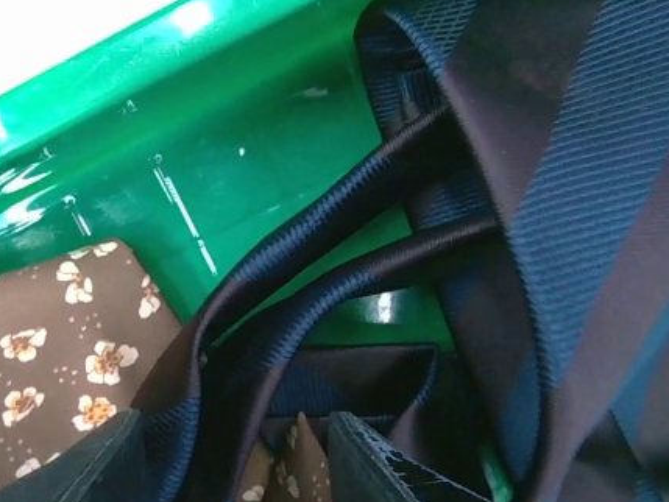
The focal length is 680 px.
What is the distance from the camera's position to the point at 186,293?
0.19 m

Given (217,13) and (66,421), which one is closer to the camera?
(217,13)

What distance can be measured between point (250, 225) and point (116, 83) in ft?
0.25

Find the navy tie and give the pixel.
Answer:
[569, 156]

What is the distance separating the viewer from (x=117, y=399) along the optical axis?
0.17 meters

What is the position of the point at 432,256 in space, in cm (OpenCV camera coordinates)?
(2.3, 0.1, 16.7)

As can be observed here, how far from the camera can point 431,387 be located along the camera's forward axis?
179mm

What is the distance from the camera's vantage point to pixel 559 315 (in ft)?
0.39

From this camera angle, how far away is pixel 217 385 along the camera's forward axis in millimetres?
156

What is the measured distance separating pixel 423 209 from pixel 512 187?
2.47 inches

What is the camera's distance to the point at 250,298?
15.1 cm

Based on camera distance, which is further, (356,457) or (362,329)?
(362,329)

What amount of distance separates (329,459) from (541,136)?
72mm

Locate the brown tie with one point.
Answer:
(8, 343)

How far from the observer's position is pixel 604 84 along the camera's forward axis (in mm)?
125

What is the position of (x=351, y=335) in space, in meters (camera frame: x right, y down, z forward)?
(0.004, 0.024, 0.192)

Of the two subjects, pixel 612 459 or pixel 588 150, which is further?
pixel 612 459

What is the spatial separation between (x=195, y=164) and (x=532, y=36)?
0.09m

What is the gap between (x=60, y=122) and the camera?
4.57 inches
